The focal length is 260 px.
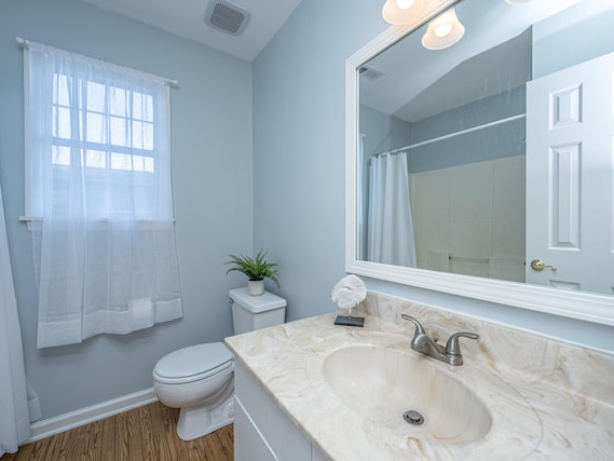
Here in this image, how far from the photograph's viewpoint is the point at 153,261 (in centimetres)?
171

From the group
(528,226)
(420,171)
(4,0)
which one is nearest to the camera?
(528,226)

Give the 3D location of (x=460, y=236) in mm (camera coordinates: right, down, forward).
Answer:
(498, 21, 813)

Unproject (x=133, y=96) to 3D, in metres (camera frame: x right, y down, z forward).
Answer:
(-1.08, -0.83, 1.65)

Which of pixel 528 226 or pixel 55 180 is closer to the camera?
pixel 528 226

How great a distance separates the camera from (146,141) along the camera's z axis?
169 cm

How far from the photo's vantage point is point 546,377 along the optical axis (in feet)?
1.96

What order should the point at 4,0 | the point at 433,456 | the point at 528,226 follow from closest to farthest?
the point at 433,456
the point at 528,226
the point at 4,0

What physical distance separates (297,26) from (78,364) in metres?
2.39

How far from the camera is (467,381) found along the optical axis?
2.05ft

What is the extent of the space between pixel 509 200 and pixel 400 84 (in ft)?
2.04

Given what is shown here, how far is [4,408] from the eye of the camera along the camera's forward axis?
1.29 metres

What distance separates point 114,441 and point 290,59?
2414 millimetres

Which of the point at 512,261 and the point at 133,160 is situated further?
the point at 133,160

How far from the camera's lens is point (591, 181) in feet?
1.84

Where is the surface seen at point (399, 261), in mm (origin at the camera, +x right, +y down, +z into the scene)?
(366, 123, 992)

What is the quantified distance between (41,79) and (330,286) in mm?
1895

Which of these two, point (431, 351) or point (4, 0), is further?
point (4, 0)

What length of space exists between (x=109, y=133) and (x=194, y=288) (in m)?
1.11

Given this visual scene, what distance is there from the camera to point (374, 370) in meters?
0.83

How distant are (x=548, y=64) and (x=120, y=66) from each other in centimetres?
211

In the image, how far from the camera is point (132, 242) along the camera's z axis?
1.64 metres

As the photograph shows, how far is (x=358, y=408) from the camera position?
71 centimetres
